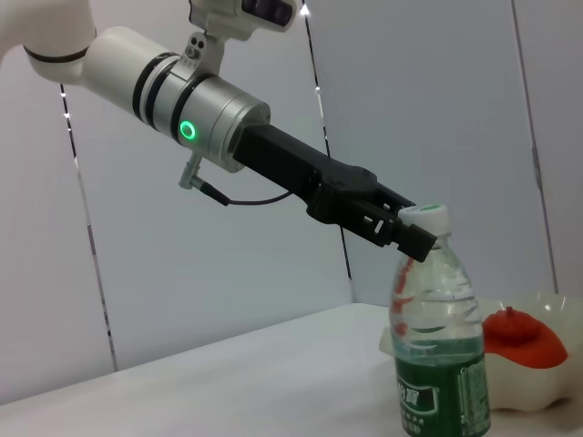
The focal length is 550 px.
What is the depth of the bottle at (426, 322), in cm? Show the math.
Actual size ≈ 5.9 cm
Edges: (391, 326), (480, 318)
Apparent size = √((480 − 391)² + (326 − 318)²) = 89 px
Distance = focal length × actual size ÷ apparent size = 550 × 5.9 ÷ 89 = 36.5 cm
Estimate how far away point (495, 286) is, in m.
0.696
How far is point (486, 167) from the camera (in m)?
0.673
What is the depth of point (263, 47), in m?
0.913
